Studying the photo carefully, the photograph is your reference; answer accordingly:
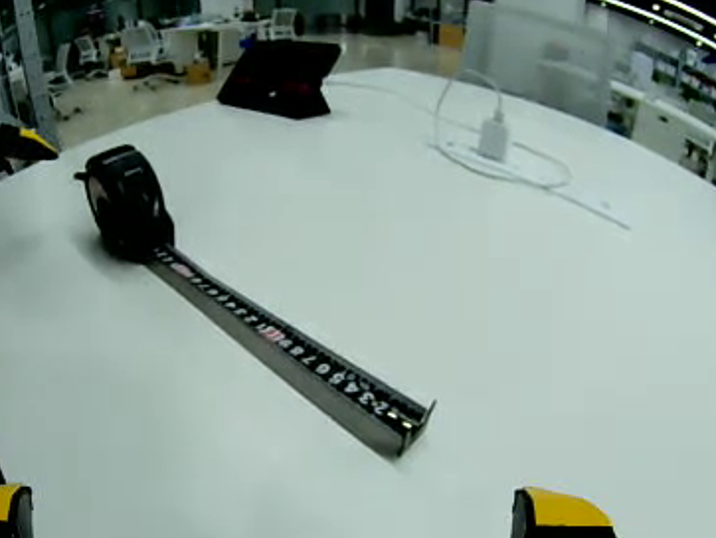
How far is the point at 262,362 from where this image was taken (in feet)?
0.740

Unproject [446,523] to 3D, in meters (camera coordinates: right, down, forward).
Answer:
(0.045, 0.113, 0.162)

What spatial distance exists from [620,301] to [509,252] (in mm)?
111

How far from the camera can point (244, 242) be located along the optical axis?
12.51 inches

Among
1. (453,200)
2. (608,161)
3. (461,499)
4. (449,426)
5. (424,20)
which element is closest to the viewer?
(461,499)

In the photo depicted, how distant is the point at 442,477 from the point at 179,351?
0.161 m

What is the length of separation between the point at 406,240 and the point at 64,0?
6141 mm

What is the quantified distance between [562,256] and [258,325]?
27.7 cm

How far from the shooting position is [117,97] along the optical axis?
303.3cm

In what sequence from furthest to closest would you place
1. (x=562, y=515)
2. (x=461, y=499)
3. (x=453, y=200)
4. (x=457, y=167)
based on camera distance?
1. (x=457, y=167)
2. (x=453, y=200)
3. (x=461, y=499)
4. (x=562, y=515)

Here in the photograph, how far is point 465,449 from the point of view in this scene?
0.195m

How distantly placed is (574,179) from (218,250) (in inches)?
18.54

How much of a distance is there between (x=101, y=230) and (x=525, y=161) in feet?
1.685

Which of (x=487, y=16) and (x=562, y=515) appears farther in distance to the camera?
(x=487, y=16)

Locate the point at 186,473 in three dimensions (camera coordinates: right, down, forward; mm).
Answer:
(-76, 95, 165)

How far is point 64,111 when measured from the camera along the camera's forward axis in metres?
2.775

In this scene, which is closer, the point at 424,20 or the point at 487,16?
the point at 487,16

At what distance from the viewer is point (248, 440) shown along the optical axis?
0.608 ft

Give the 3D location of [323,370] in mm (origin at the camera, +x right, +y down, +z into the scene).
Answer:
(-17, 54, 216)

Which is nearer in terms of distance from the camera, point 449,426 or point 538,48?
point 449,426

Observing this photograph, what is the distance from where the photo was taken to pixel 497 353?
252 mm

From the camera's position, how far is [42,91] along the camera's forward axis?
74.0 centimetres

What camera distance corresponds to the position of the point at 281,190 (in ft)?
1.278
